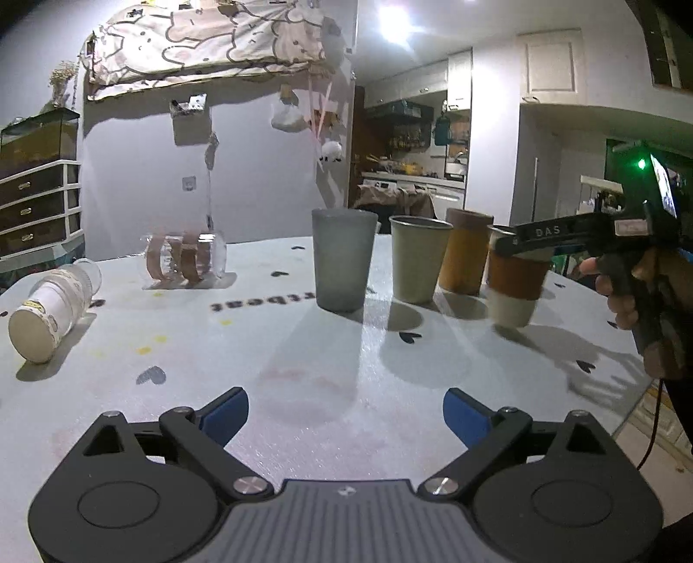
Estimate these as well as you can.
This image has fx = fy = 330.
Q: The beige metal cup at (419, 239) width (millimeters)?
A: 62 millimeters
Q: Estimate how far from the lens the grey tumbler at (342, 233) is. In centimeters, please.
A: 33.2 centimeters
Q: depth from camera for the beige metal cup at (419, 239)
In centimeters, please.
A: 36.4 centimeters
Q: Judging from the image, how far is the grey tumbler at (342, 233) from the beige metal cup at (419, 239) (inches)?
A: 3.8 inches
